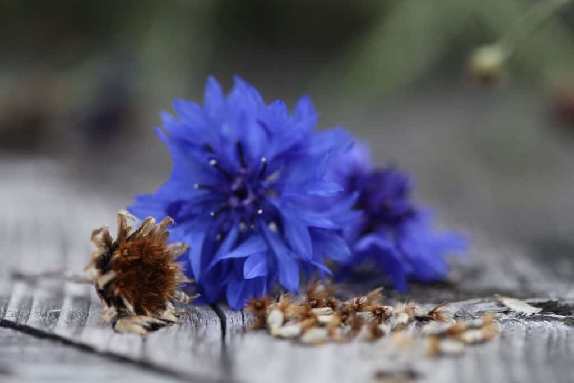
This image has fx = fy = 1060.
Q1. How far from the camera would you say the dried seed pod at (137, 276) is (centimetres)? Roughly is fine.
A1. Roughly 17 cm from the viewpoint.

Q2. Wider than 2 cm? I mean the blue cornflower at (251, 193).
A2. Yes

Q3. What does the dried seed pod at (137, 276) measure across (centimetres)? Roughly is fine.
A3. The dried seed pod at (137, 276): about 2 cm.

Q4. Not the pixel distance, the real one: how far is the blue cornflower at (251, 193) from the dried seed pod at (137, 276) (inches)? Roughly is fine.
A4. Straight line: 1 in.

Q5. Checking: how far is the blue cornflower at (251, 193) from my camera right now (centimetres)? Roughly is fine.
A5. Somewhere near 19 cm.

